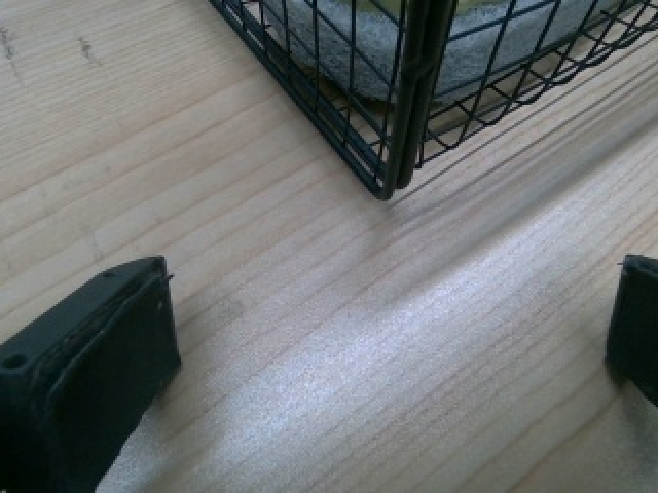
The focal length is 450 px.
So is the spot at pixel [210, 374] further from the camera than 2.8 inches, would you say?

Yes.

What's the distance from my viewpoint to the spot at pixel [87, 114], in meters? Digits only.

0.135

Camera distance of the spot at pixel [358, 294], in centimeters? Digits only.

10.7

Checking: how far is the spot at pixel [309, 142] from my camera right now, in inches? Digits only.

5.0

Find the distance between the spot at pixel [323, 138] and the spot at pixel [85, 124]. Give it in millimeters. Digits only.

71

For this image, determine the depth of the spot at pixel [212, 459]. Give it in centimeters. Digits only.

9.2

